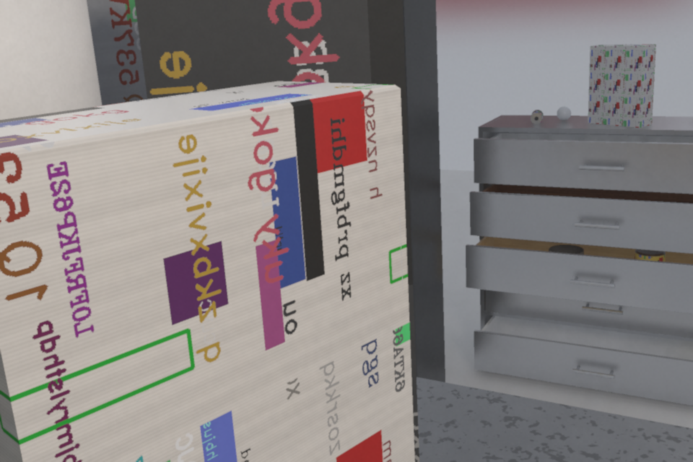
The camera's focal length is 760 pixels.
please estimate depth for pixel <407, 11>
Answer in metres. Format: JSON
=> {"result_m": 1.73}
please estimate depth for pixel <413, 195>
Answer in metres. Format: JSON
=> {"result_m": 1.85}
please estimate depth for pixel <553, 240>
Answer in metres. Format: JSON
=> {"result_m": 2.01}
